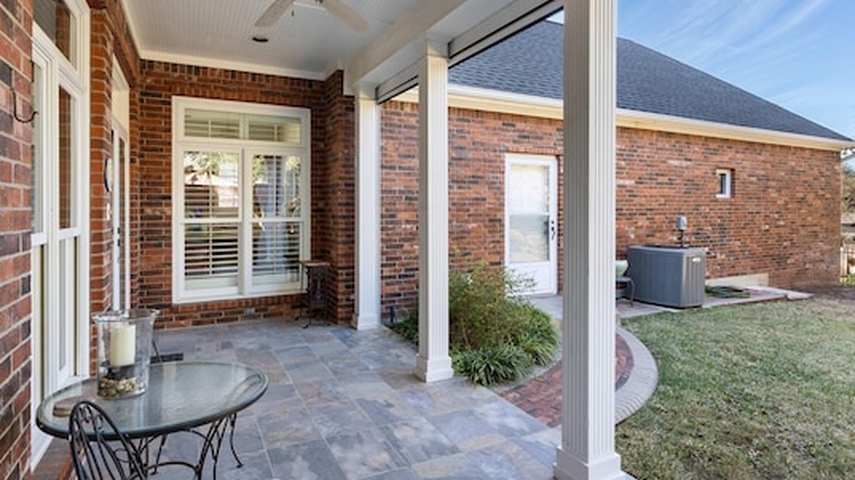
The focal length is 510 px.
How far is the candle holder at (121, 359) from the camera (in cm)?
187.4
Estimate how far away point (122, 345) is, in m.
1.862
